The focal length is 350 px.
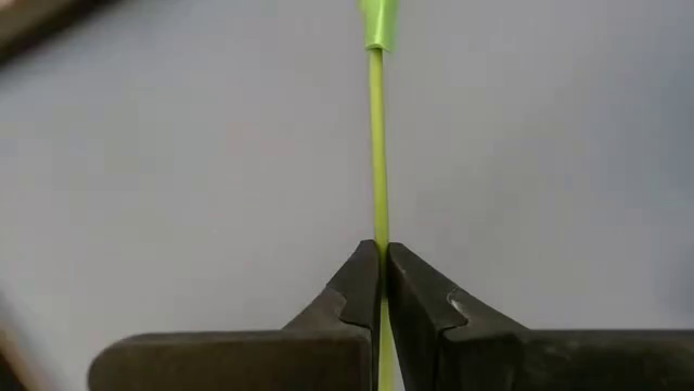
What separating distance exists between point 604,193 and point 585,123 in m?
0.040

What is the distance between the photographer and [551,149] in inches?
7.46

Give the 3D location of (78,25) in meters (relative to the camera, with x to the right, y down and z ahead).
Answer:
(-0.144, -0.092, 0.185)

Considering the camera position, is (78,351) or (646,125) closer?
(78,351)

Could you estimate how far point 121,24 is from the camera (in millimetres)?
191

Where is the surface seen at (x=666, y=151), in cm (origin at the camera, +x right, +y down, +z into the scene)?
(17.1, -2.6, 18.8)

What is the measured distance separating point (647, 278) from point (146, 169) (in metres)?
0.267

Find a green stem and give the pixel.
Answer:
[377, 163]

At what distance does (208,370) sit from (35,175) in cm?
21.3

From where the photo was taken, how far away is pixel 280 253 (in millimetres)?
179

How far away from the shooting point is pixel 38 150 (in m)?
0.185

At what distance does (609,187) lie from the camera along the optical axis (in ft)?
0.612

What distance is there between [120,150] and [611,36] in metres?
0.280

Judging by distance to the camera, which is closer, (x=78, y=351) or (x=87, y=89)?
(x=78, y=351)

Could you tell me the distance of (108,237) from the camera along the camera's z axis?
7.04 inches

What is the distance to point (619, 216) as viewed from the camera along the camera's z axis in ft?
0.603

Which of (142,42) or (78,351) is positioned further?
(142,42)

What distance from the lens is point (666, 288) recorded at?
0.178 meters
